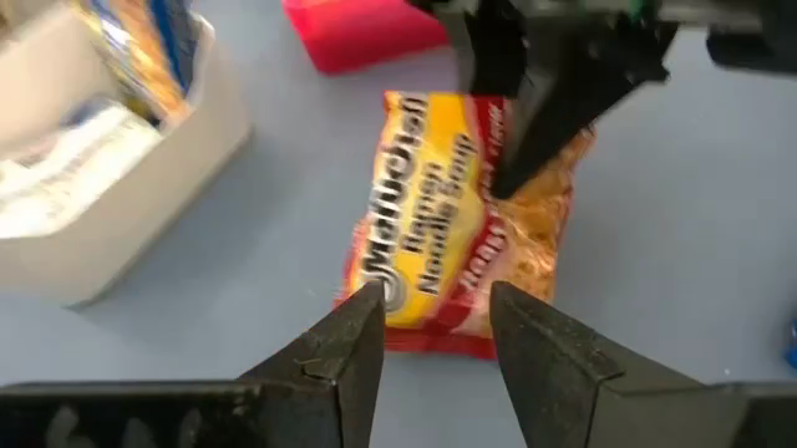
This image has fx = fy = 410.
fingers to the orange-red Maruchan packet how far
Give it in cm. Answer in a sentence.
Answer: I estimate 6.1 centimeters.
Give the distance from the end effector fingertips to the white plastic bin located at (62, 266). Give it in cm. Tell me briefly.
Answer: roughly 22.9 centimeters
